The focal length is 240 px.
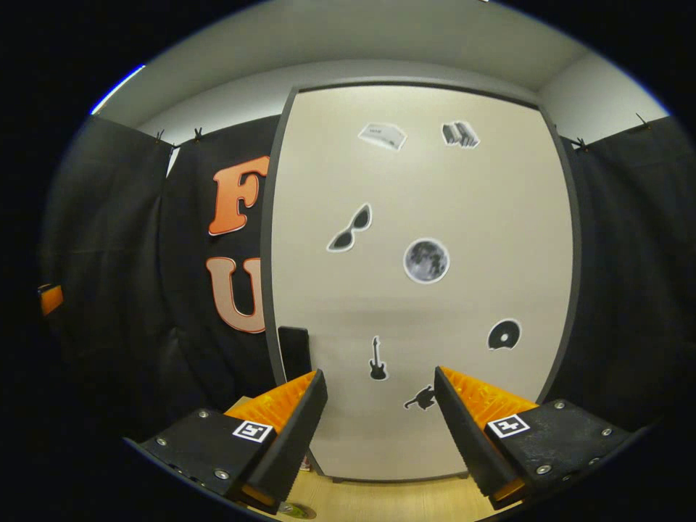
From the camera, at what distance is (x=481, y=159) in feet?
0.67

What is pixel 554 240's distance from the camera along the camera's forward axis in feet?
0.62

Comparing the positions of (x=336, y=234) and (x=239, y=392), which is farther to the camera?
(x=239, y=392)

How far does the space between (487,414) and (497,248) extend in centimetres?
18.6

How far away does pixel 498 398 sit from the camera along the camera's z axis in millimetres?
88

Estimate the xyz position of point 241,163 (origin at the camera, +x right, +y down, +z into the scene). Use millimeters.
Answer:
(-327, -326, 585)

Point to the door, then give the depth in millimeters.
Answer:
(417, 304), 219 millimeters

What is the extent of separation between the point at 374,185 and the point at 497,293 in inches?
7.17

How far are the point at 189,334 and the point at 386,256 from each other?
66.8cm

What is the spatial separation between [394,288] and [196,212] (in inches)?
25.80

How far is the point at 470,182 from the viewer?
0.677 ft

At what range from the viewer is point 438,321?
0.22 m

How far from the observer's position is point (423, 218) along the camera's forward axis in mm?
215

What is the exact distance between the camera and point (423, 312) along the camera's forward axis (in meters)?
0.22

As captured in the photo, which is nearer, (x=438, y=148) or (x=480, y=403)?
(x=480, y=403)

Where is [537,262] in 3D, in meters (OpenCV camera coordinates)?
(0.210, 0.001, 0.196)

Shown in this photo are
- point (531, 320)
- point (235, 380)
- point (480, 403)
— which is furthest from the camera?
point (235, 380)

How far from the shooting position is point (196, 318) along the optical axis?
56.1 cm
